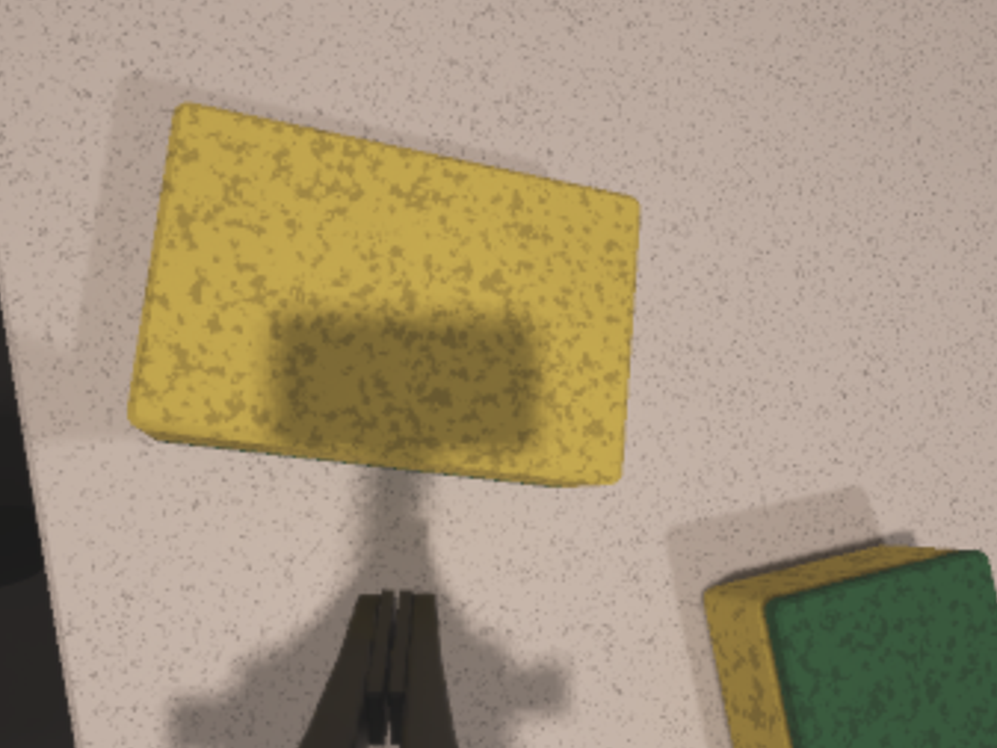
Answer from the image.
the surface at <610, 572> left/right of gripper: right
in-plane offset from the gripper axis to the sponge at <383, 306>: 0.6 centimetres left, 3.7 centimetres up
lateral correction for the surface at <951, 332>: right
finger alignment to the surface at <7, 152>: 9.8 centimetres left, 6.8 centimetres up
